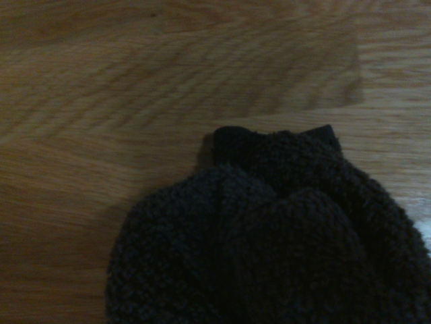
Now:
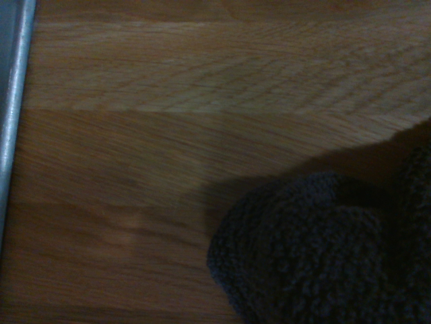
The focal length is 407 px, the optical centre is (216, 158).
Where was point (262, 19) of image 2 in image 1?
out of view
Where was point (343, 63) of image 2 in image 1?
[42, 88]
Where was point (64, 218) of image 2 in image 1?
out of view
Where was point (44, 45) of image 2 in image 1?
out of view
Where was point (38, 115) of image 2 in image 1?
out of view
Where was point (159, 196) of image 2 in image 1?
out of view
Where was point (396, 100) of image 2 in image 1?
[93, 119]
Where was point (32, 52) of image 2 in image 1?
out of view
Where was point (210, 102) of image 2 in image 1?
out of view
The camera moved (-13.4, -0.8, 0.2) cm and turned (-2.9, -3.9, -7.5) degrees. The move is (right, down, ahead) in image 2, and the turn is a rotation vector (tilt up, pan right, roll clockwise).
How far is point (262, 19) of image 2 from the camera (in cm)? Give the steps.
In image 1: out of view, so can't triangulate
Depth by eye ~ 21.9 cm
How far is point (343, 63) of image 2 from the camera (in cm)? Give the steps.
In image 1: (42, 88)
Lens distortion: small
Corrected for the turn = (42, 88) rotated by (2.9, 3.9, 7.5) degrees = (84, 49)
Disparity in x = 84 - 343 = -259 px
Pixels from centre = 84 - 216 = -132 px
Depth = (focal length * move right - pixels from centre * move ahead) / disparity = (407 * (-13.4) - (-132) * 0.2) / (-259) = (-5453.8 - (-26.4)) / (-259) = -5427.4 / (-259) = 21.0 cm
